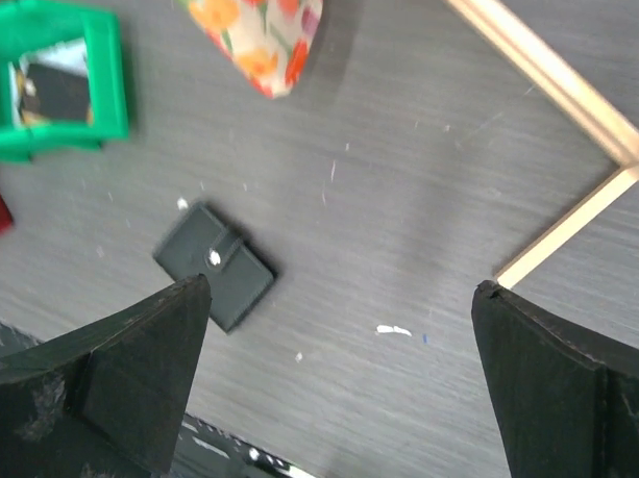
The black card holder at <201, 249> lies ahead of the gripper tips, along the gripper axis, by 17 cm.
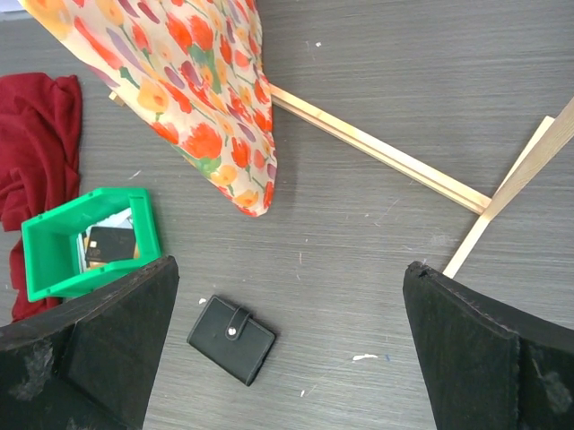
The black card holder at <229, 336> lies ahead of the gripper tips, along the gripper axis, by 12 cm.
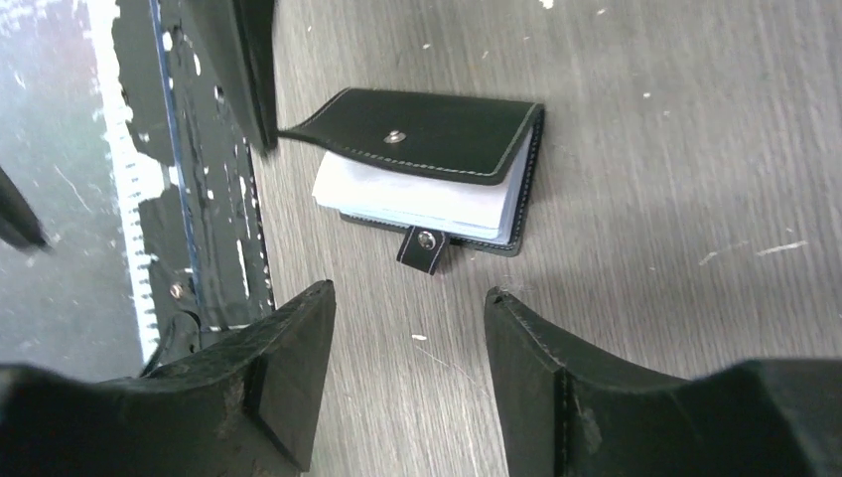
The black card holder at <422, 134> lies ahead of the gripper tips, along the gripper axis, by 7 cm.
